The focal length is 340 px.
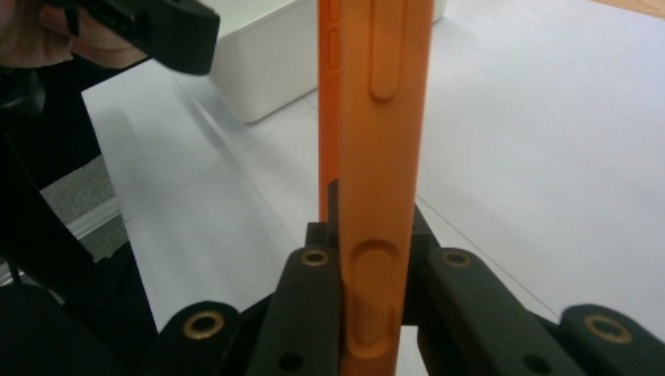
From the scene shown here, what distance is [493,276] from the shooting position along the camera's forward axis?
0.230 ft

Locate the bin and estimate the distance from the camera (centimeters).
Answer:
[262,60], 28.9 centimeters

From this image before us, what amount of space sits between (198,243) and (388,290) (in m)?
0.228

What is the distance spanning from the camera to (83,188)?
1321mm

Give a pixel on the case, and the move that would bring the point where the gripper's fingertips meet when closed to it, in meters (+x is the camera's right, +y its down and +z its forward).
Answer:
(378, 141), offset (-0.001, -0.016, -0.055)

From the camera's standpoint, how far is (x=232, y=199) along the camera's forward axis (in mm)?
283

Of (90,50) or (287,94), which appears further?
(287,94)

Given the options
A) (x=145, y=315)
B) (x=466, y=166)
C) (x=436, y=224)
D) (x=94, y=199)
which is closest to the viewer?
(x=436, y=224)

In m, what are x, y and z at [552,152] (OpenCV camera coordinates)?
(0.164, -0.027, 0.251)

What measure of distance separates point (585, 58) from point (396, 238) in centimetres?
34.4

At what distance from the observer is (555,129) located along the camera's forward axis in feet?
0.862

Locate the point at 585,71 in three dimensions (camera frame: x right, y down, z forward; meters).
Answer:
(0.221, -0.102, 0.293)

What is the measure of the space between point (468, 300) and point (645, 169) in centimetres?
25.2

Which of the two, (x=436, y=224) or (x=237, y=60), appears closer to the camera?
(x=436, y=224)

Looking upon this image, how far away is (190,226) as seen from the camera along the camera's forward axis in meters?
0.275

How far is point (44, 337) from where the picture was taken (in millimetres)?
246

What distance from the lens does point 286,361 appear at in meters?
0.051

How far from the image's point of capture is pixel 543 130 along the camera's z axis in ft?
0.866

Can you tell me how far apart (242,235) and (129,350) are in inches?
6.15
